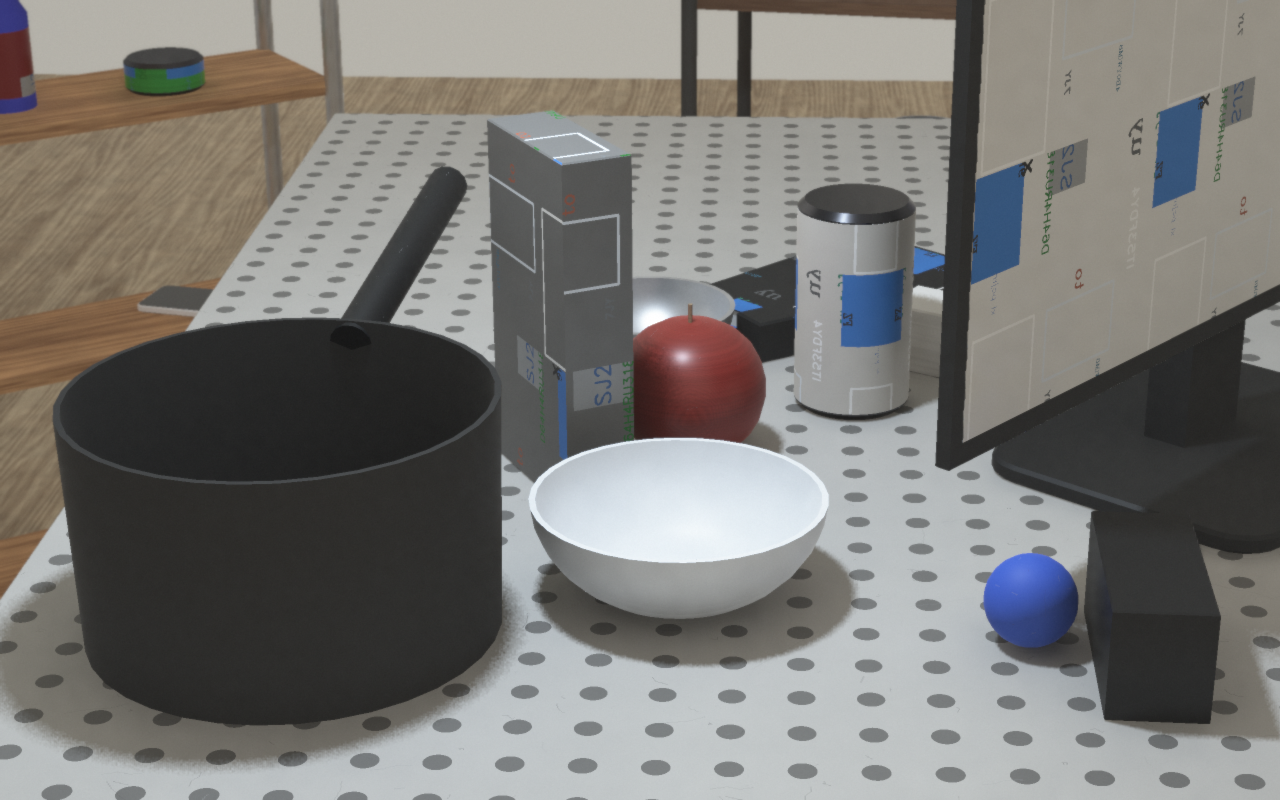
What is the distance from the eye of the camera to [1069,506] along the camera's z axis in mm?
1188

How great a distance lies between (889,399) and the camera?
1295mm

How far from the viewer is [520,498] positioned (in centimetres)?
120.2

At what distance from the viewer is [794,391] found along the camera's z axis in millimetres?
1319

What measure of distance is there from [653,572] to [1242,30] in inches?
16.16

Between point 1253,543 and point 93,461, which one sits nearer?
point 93,461

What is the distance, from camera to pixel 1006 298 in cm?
104.2

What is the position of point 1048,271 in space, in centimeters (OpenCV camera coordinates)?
(19.0, -6.0, 106.3)

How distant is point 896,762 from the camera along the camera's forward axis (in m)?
0.95

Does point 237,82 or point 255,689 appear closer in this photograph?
point 255,689

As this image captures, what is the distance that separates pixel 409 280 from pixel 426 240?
0.04 m

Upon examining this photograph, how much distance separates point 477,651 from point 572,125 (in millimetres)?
293

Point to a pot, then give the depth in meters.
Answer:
(291, 553), 0.954 meters

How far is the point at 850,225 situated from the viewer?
1250mm

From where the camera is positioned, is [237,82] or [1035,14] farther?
[237,82]

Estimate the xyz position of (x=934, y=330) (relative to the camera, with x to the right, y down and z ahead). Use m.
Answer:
(0.173, -0.041, 1.346)

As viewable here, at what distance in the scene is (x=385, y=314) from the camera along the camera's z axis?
3.741 ft

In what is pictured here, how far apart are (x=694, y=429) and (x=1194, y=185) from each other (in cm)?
28.4
